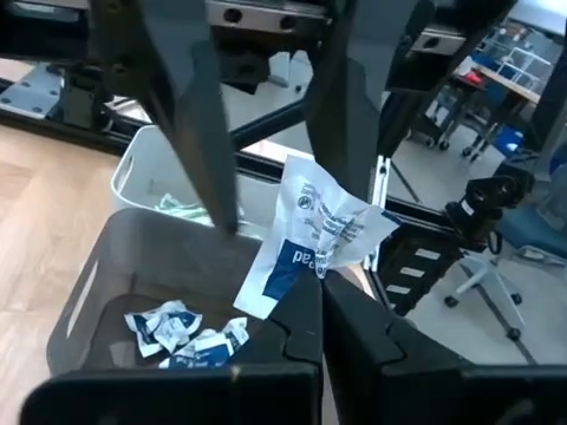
Straight-line distance, the white packet at pixel [315, 233] to the point at [209, 267]: 0.211m.
The point at [334, 246] is at a depth of 0.111m.
In terms of distance to the camera, between the white packet at pixel [315, 233] and the point at [410, 159] the larger belongs to the point at [410, 159].
The point at [176, 233] appears at a camera distance of 0.283m.
The point at [362, 169] lies at roughly 0.112m from the camera.
Measured from the camera, the point at [483, 320] is 2.090m away.
Judging by eye, the point at [209, 267] is 0.307m from the camera.
